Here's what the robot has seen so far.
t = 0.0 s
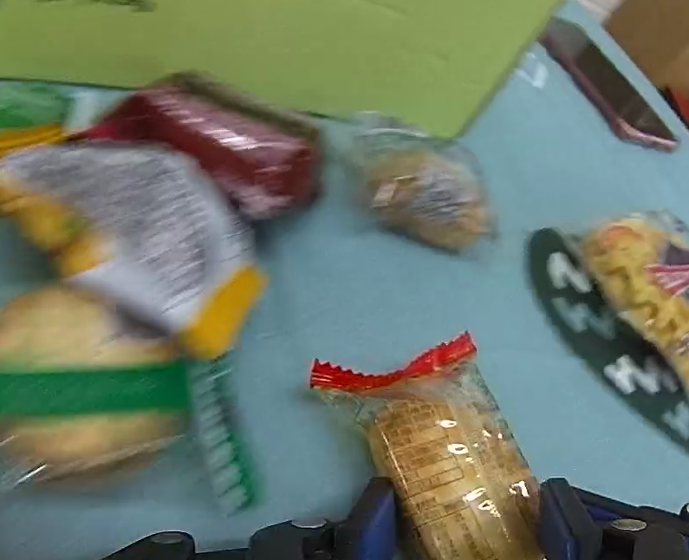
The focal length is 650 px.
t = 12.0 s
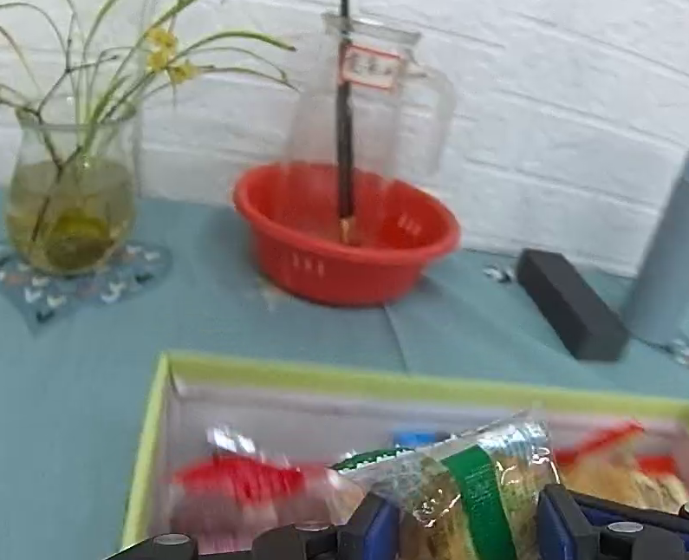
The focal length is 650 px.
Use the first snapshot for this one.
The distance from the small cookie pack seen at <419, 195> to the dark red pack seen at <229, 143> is 7 cm.
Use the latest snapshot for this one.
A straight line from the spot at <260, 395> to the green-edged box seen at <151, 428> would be 6 cm long.
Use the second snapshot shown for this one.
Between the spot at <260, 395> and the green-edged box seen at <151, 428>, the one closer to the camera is the green-edged box seen at <151, 428>.
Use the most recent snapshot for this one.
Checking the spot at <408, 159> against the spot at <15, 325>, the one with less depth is the spot at <15, 325>.
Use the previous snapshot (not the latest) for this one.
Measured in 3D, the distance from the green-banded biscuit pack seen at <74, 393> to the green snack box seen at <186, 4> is 14 cm.
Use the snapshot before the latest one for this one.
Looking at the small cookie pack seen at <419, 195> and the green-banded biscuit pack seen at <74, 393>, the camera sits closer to the green-banded biscuit pack.
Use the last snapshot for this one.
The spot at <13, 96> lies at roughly 55 cm from the camera.
